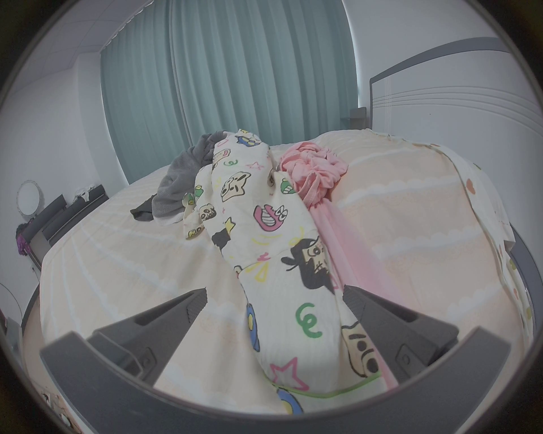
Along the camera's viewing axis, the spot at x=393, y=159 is 17.4 cm out.
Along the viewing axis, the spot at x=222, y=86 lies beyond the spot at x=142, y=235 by 76.2 cm.
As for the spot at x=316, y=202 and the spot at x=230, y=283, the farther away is the spot at x=316, y=202.
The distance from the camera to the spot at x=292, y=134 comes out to 123.9 cm.
